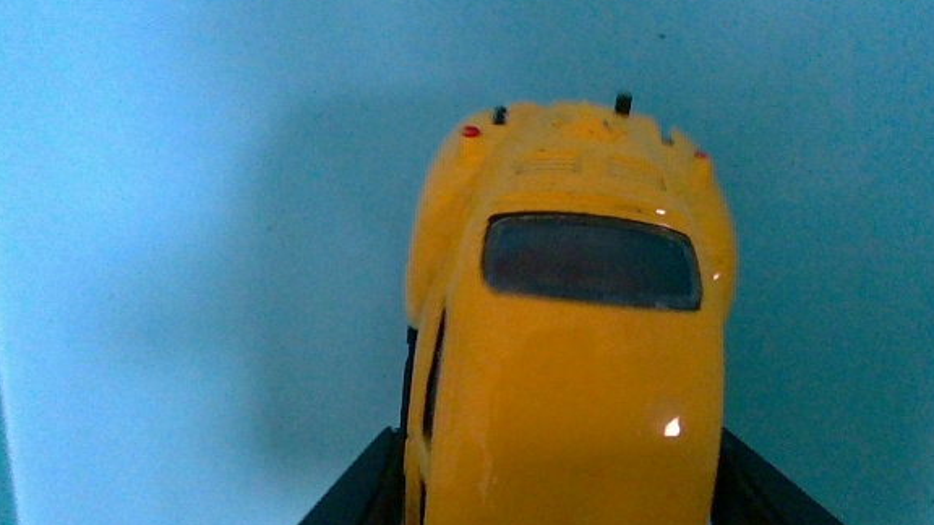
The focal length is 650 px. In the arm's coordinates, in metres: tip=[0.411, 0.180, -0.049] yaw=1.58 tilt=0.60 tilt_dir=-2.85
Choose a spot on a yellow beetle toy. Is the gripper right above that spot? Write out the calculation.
Yellow beetle toy: pixel (569, 417)
Going straight down, the gripper lands at: (540, 432)
Offset right in the picture: about 0.006 m
Offset up in the picture: about 0.006 m
Picture right, in the arm's axes = (cos(yaw), sin(yaw)) = (cos(1.58), sin(1.58)) = (-0.009, 1.000)
Picture up, in the arm's axes = (-sin(yaw), cos(yaw)) = (-1.000, -0.009)
Move = offset right * picture right + offset up * picture up = 0.006 * (-0.009, 1.000) + 0.006 * (-1.000, -0.009) = (-0.006, 0.006) m
New position = tip + move = (0.411, 0.180) + (-0.006, 0.006) = (0.405, 0.186) m
Distance to move = sqrt((-0.006)^2 + 0.006^2) = 0.008 m
Lined up (within 0.02 m)? 0.008 < 0.02, so yes
